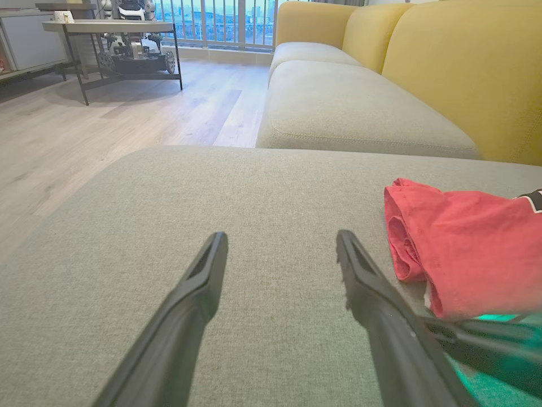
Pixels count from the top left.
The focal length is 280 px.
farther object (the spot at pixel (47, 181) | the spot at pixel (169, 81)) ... The spot at pixel (169, 81)
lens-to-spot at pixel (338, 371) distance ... 7.1in
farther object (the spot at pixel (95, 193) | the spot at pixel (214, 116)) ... The spot at pixel (214, 116)
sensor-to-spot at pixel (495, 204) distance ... 10.8in
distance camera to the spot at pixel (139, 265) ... 9.6in
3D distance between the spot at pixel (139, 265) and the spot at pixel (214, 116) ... 65.4in
